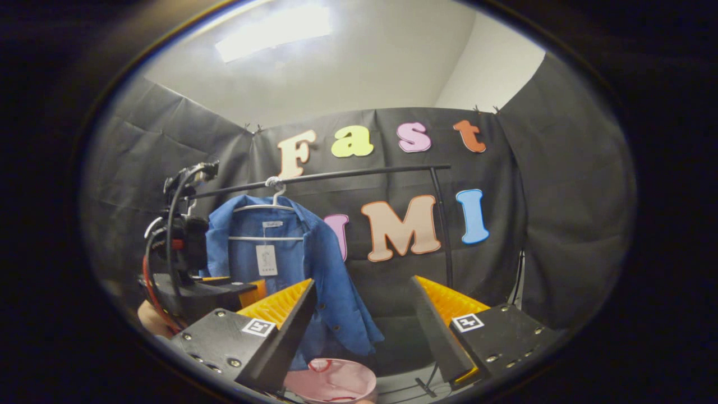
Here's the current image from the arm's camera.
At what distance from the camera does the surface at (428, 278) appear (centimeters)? Estimated at 76.7 centimetres.
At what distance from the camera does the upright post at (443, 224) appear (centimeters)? Estimated at 48.1 centimetres.
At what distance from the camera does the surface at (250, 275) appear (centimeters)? Estimated at 36.2 centimetres.
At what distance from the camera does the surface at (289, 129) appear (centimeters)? Estimated at 110.2 centimetres.
